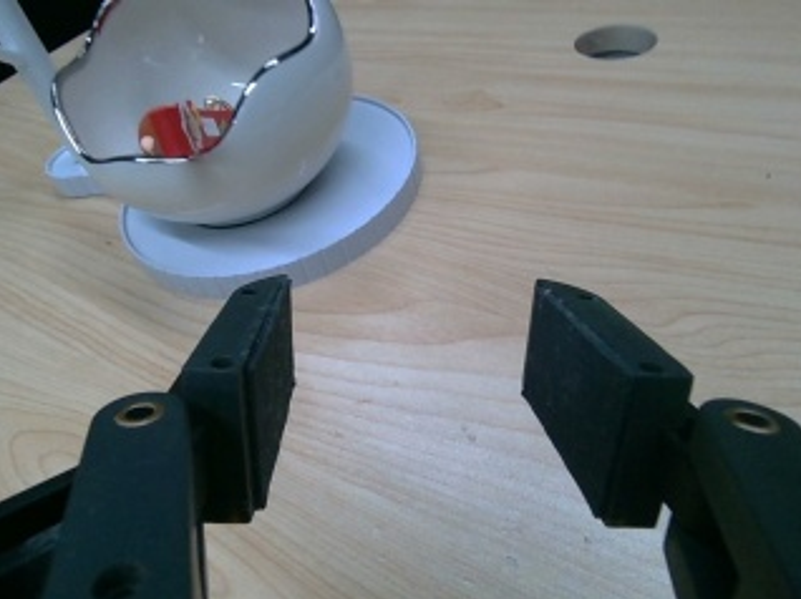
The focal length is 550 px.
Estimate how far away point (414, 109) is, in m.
0.34
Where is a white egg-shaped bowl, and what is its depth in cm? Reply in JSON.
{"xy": [235, 51], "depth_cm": 28.9}
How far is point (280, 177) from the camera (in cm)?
24.2
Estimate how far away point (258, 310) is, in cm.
9.2
